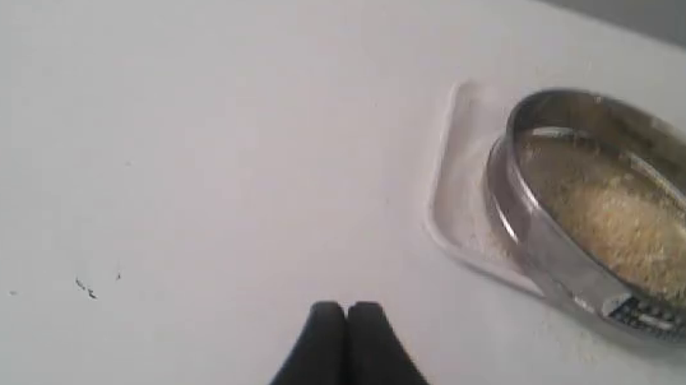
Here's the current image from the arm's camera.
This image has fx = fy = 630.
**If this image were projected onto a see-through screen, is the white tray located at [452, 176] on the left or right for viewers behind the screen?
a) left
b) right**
a

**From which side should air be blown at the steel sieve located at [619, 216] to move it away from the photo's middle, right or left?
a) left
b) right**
a

